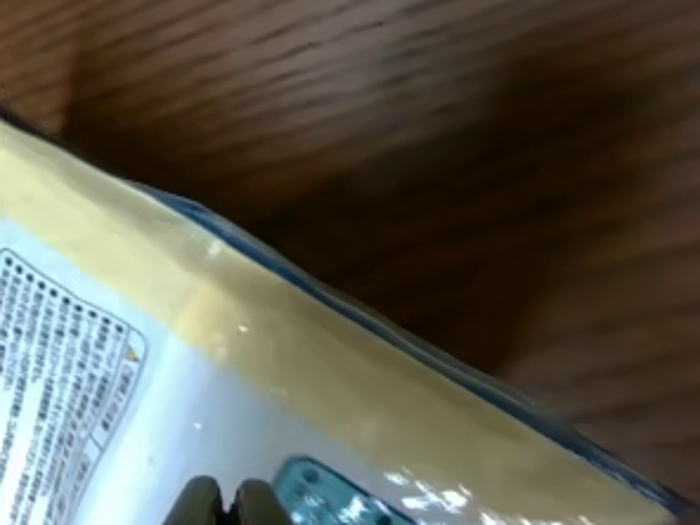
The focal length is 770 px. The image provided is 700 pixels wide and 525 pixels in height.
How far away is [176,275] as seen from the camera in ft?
0.434

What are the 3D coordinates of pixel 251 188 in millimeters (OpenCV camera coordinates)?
(-23, -17, 172)

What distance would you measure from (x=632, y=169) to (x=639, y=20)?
0.028 m

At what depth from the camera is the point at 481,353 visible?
17.4 centimetres

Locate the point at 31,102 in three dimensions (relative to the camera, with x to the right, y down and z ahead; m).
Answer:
(-0.077, -0.039, 0.176)

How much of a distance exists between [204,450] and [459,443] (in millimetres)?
46

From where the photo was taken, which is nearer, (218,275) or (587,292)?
(218,275)

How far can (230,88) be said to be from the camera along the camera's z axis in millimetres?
166

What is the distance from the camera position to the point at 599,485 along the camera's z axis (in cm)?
13.8

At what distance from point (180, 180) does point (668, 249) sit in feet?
0.336

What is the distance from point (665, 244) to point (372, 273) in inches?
2.27

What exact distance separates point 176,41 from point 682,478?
0.467ft

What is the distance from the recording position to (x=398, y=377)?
0.438ft

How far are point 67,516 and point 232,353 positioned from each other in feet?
0.191

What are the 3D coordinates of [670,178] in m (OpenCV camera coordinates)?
(0.060, -0.016, 0.157)

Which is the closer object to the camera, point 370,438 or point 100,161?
point 370,438

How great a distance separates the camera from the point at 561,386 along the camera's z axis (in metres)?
0.173

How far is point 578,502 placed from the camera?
0.137m

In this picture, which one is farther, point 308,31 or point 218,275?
point 308,31

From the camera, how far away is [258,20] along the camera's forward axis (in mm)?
161

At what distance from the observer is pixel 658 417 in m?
0.171
